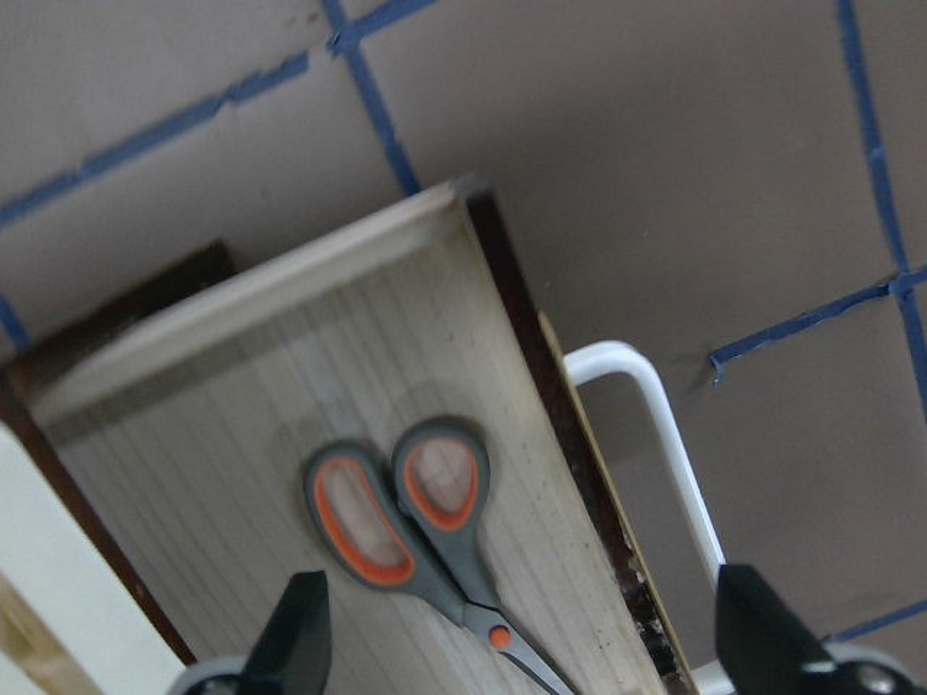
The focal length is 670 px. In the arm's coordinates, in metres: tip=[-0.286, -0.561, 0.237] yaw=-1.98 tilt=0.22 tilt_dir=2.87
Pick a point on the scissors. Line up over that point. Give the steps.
Scissors: pixel (439, 456)
Going straight down, the gripper lands at: (488, 398)
Offset right in the picture ≈ -0.021 m
Offset up in the picture ≈ -0.027 m
Picture right, in the arm's axes = (cos(yaw), sin(yaw)) = (cos(-1.98), sin(-1.98)) = (-0.398, -0.917)
Picture up, in the arm's axes = (-sin(yaw), cos(yaw)) = (0.917, -0.398)
Move = offset right × picture right + offset up × picture up = -0.021 × (-0.398, -0.917) + (-0.027) × (0.917, -0.398) = (-0.016, 0.030) m
Goal = tip + move = (-0.286, -0.561) + (-0.016, 0.030) = (-0.302, -0.531) m
Distance to move = √((-0.016)² + 0.030²) = 0.034 m
Already lined up (within 0.02 m)? 0.034 ≥ 0.02, so no
